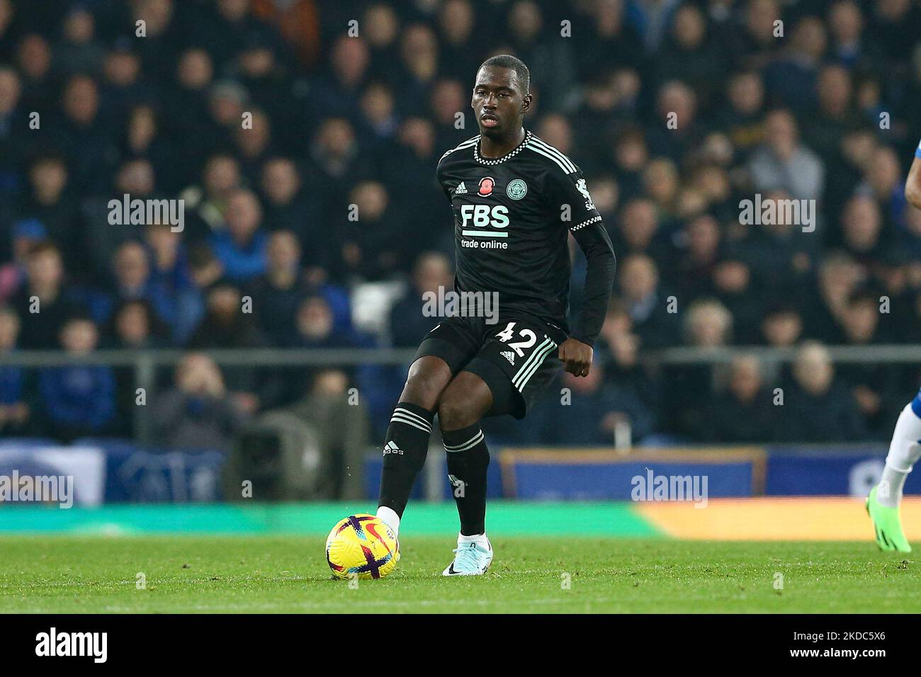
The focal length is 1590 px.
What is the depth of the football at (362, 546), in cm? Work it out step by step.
Edge pixels: (325, 546), (399, 546)
Actual span ≈ 30.5 cm
Span in pixels = 399 - 325 = 74 px
Depth = focal length × actual span / span in pixels = 1590 × 30.5 / 74 = 655.3 cm
